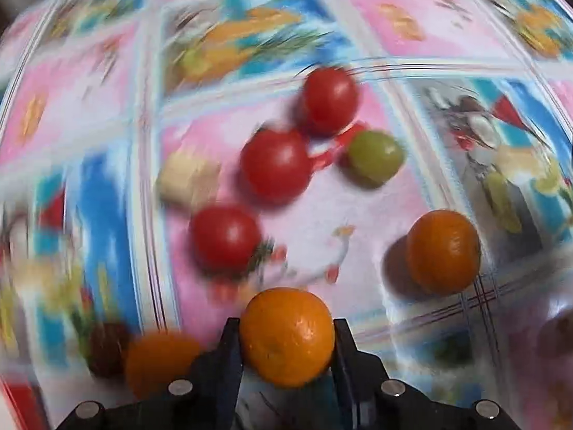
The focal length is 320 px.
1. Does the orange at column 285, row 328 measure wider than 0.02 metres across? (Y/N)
Y
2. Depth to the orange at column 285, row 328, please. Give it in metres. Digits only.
0.098
